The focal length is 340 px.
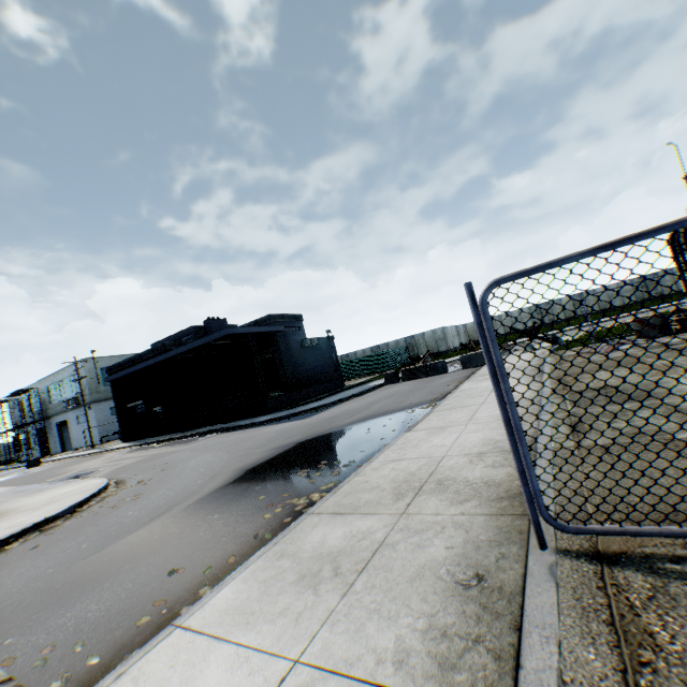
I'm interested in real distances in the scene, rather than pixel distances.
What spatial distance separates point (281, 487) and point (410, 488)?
3.14 m

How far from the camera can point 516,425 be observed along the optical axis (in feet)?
9.00

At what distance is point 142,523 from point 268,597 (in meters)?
5.16

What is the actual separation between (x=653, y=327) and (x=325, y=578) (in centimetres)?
1488

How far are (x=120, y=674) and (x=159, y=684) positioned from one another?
17.4 inches

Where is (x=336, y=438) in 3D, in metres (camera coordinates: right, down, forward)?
(-0.21, 2.80, 10.11)

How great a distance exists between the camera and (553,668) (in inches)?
70.7

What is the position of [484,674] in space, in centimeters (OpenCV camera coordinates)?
(76, 179, 185)

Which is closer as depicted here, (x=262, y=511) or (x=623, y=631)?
(x=623, y=631)

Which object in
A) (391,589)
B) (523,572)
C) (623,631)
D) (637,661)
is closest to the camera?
(637,661)

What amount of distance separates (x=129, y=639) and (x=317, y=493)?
10.1 feet

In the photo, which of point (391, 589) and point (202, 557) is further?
point (202, 557)

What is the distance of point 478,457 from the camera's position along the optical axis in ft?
16.6

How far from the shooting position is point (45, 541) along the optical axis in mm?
7211

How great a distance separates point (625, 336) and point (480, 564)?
1720 cm

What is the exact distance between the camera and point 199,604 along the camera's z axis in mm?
3174

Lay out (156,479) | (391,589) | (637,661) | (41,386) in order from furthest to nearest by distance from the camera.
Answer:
(41,386) > (156,479) > (391,589) > (637,661)

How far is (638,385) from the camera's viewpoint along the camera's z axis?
22.1 feet

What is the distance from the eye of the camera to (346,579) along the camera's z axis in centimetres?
299

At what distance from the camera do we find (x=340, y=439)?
9805 millimetres

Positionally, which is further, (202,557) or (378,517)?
(202,557)

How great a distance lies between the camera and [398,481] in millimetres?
4945

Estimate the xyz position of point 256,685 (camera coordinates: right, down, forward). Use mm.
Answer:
(-549, 2144, 2154)
